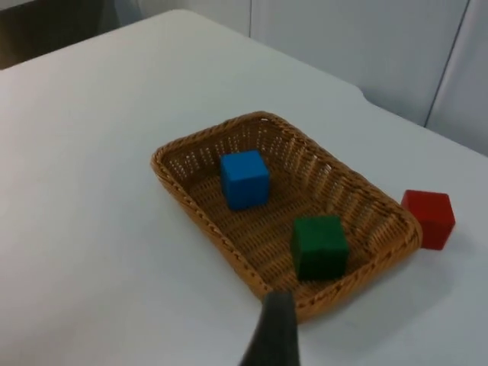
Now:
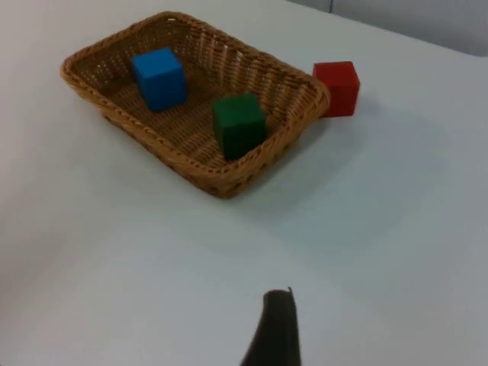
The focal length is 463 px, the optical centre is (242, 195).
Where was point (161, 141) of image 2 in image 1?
[236, 255]
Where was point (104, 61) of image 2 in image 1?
[194, 152]
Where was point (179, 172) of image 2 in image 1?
[248, 284]
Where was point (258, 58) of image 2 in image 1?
[347, 176]
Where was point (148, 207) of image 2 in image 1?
[210, 318]
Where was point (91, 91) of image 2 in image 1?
[177, 186]
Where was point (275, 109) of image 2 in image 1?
[358, 230]
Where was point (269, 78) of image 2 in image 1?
[356, 198]
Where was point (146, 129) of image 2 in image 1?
[223, 239]
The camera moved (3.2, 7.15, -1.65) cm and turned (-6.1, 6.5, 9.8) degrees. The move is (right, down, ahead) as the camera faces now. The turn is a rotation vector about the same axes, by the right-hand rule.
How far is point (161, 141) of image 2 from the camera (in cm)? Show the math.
In image 1: (236, 255)
Lens distortion: small
Without the rotation = (236, 255) rotated by (6.1, -6.5, -9.8) degrees = (190, 210)
Disparity in y = 210 - 141 = 69 px
Pixels from centre = 210 - 195 = 15 px
Depth = (focal length * move down - pixels from centre * move ahead) / disparity = (463 * 7.15 - 15 * (-1.65)) / 69 = (3310.45 - (-24.75)) / 69 = 3335.2 / 69 = 48.3 cm
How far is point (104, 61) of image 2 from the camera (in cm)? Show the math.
In image 1: (194, 152)
Lens distortion: small
Without the rotation = (194, 152) rotated by (6.1, -6.5, -9.8) degrees = (128, 114)
Disparity in y = 114 - 61 = 53 px
Pixels from centre = 114 - 195 = -81 px
Depth = (focal length * move down - pixels from centre * move ahead) / disparity = (463 * 7.15 - (-81) * (-1.65)) / 53 = (3310.45 - 133.65) / 53 = 3176.8 / 53 = 59.9 cm
